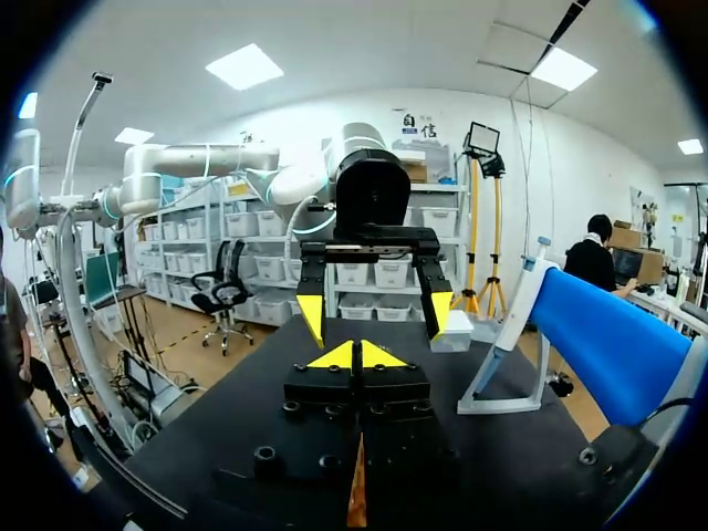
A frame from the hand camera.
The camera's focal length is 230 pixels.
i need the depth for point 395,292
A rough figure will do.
It's roughly 74 in from the lens.
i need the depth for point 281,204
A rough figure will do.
It's roughly 14 in from the lens.
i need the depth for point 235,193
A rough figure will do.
It's roughly 82 in from the lens.
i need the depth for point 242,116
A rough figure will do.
It's roughly 97 in from the lens.
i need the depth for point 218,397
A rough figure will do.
It's roughly 13 in from the lens.
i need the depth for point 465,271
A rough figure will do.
It's roughly 82 in from the lens.
